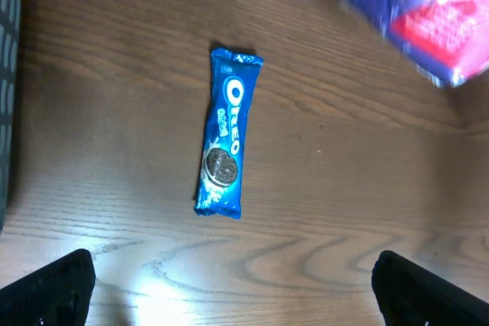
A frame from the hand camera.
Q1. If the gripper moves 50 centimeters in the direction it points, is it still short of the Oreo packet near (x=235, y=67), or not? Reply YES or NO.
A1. NO

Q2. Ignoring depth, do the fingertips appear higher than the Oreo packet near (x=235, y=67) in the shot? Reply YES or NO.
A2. NO

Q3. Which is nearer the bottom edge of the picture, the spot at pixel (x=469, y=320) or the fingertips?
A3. the spot at pixel (x=469, y=320)

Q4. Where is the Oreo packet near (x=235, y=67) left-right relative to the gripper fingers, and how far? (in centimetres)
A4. right: 0.5 centimeters

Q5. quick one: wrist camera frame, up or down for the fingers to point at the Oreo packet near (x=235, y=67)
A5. up

